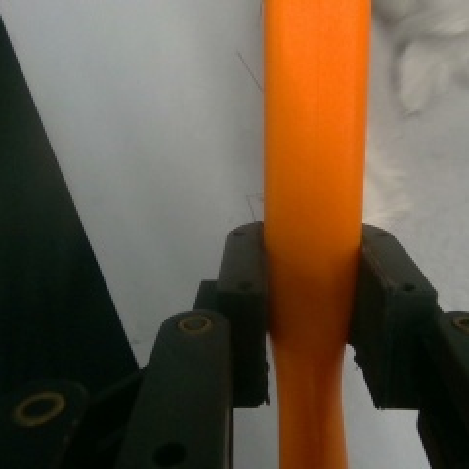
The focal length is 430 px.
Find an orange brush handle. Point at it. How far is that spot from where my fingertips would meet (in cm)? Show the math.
Where the fingertips would meet: pixel (302, 266), depth ≈ 11.2 cm
Orange brush handle: pixel (317, 40), depth ≈ 8.2 cm
Forward = object depth - fingertip depth = 8.2 - 11.2 = -3.0 cm
Right of the fingertips ≈ 0.1 cm
Down from the fingertips ≈ -4.6 cm
Distance = √(forward² + right² + down²) = √((-3.0)² + 0.1² + (-4.6)²) = 5.5 cm
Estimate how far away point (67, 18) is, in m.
0.19
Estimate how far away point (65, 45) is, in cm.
19.3
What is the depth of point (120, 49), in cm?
18.9
